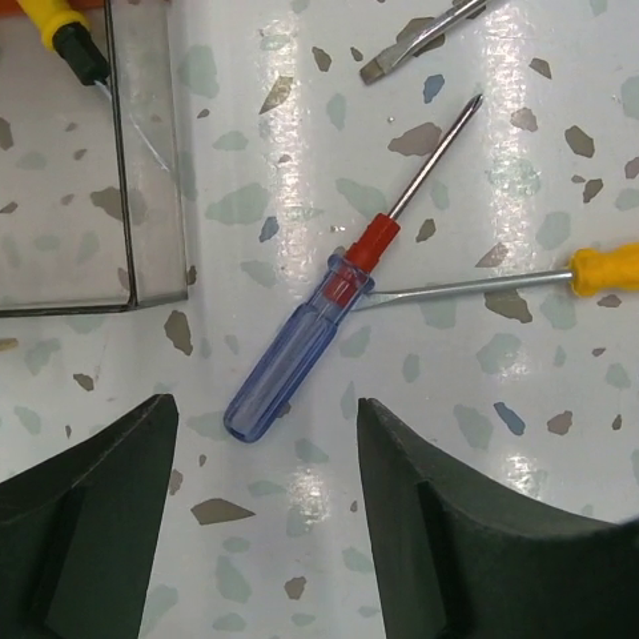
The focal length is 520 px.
If a tape measure were stretched from the stubby yellow screwdriver at (x=65, y=32) to the blue-and-red screwdriver at (x=308, y=332), which way would it unroll in the image, right or left? right
Along the camera's left-right direction, which way would the blue-and-red screwdriver at (x=308, y=332) have to move to get farther from the stubby yellow screwdriver at (x=65, y=32): left or right? right
If the photo were rotated 90 degrees clockwise, which would be further right: the stubby yellow screwdriver at (x=65, y=32) or the blue-and-red screwdriver at (x=308, y=332)? the stubby yellow screwdriver
If pixels are streamed from the bottom row upward, does the stubby yellow screwdriver at (x=65, y=32) arrive after the blue-and-red screwdriver at (x=308, y=332)? yes
